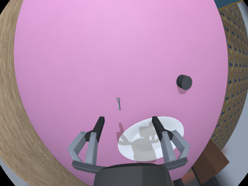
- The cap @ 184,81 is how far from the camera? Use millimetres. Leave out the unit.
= 195
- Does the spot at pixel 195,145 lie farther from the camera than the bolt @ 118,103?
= Yes
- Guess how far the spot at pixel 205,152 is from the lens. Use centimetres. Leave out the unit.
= 64.2
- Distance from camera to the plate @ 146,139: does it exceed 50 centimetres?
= No
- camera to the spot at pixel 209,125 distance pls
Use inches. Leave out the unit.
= 11.2
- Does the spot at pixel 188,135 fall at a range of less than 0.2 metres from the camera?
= No
